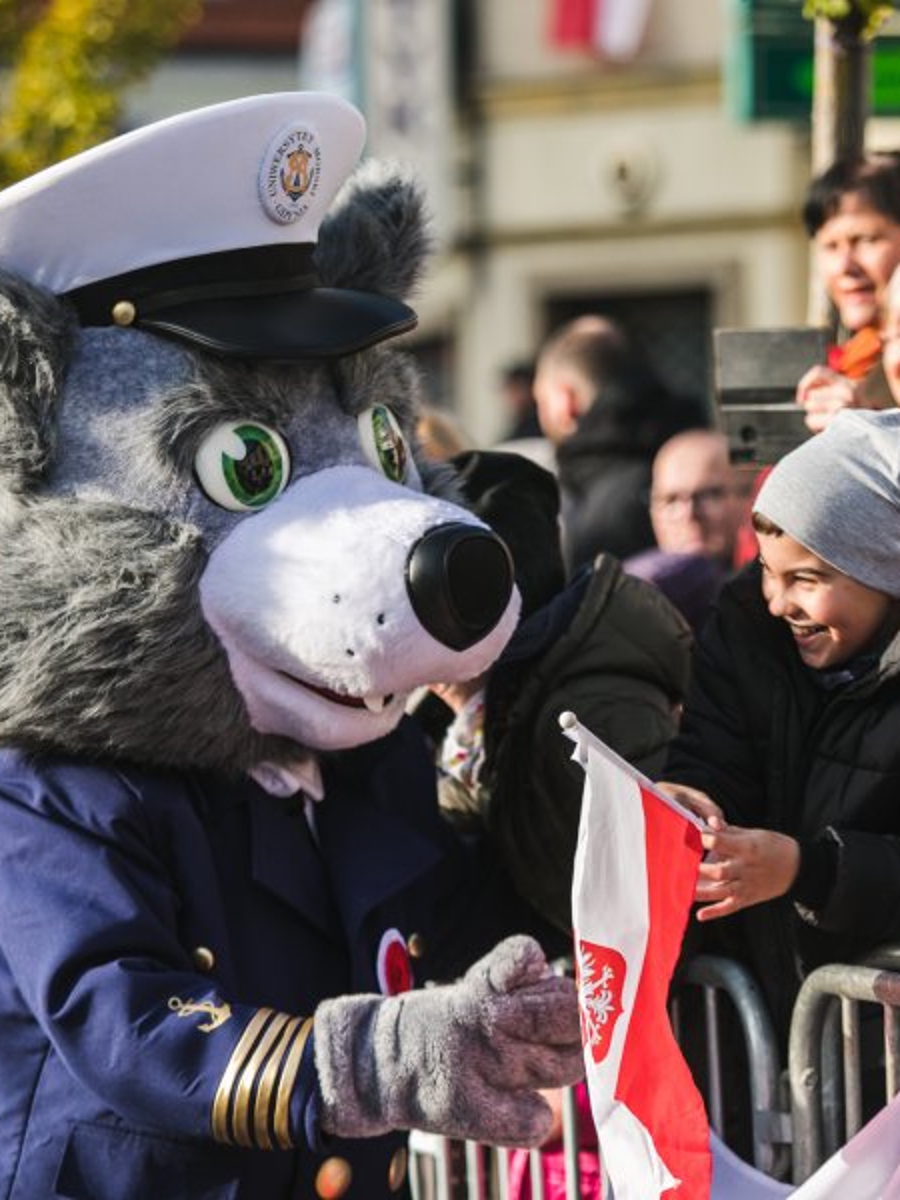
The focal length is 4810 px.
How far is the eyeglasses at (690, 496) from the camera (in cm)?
1203.7
